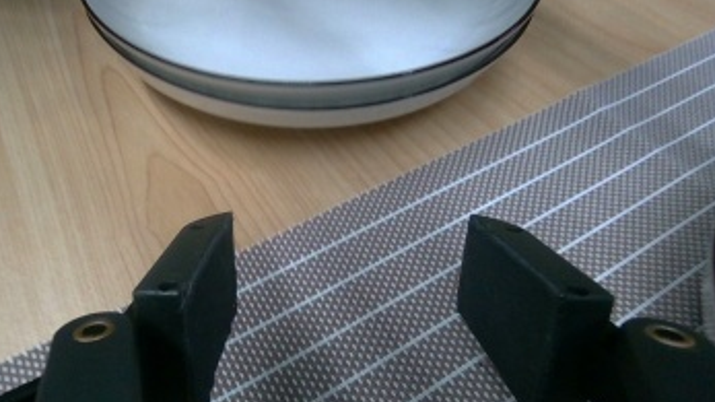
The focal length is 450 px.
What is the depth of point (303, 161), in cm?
16.4
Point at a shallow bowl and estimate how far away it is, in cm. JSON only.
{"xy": [312, 44], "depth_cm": 18.2}
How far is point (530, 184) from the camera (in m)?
0.157
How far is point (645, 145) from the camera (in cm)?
16.9
